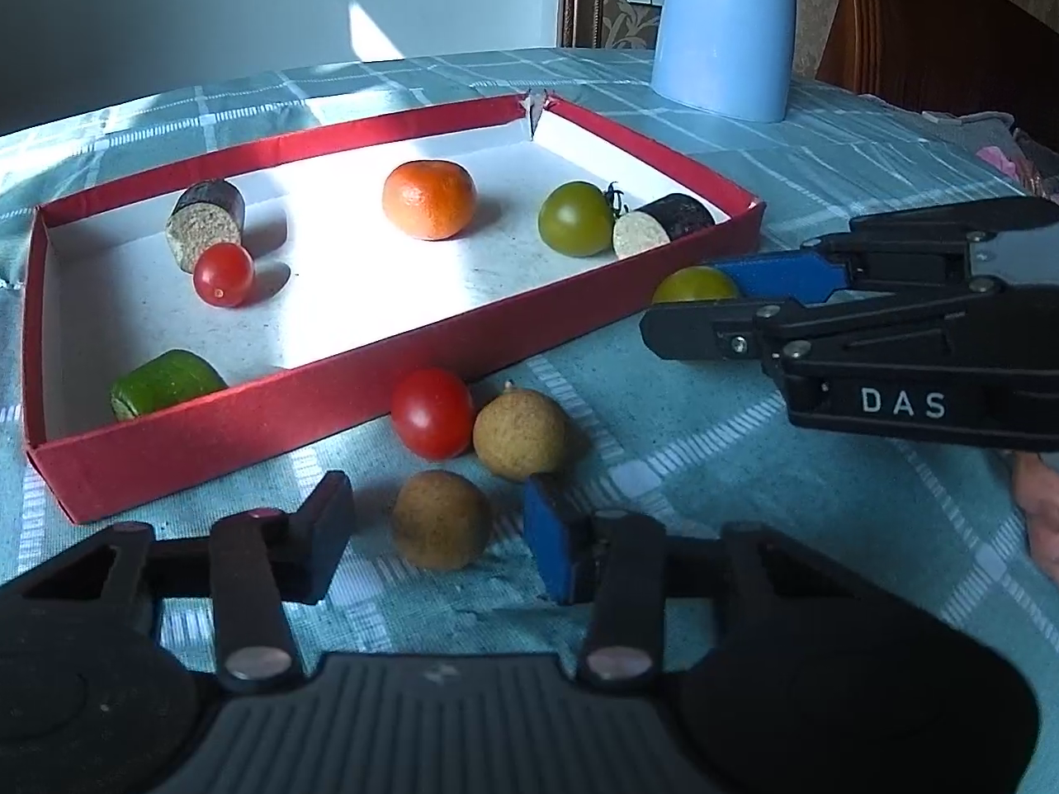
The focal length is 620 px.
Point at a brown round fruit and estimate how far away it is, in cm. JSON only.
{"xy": [442, 518], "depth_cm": 14.2}
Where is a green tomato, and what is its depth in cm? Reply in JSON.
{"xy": [576, 218], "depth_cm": 26.3}
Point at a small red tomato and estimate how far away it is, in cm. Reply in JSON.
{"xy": [222, 273], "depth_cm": 22.6}
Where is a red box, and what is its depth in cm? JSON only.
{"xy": [227, 450], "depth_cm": 16.6}
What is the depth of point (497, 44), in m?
1.080
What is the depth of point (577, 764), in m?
0.045
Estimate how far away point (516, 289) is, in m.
0.258
